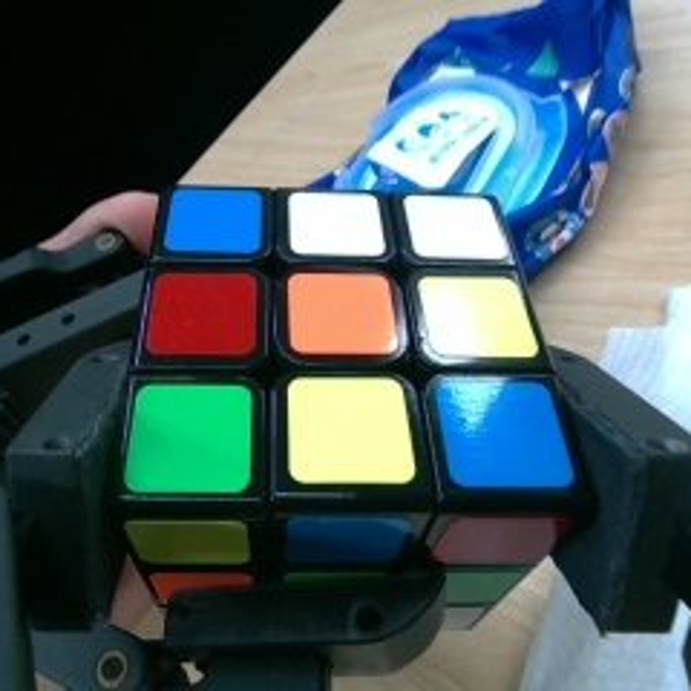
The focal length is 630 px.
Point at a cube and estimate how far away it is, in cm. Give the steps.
Position in the image: (344, 321)
Opposite edges: (130, 387), (561, 418)
Size in the image = sqrt((561 - 130)^2 + (418 - 387)^2) = 432 px
Actual size: about 5.3 cm
Distance from the camera = focal length * actual size / size in the image = 630 * 5.3 / 432 = 7.7 cm
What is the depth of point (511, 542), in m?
0.075
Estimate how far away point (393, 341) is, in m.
0.082
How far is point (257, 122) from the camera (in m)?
0.469
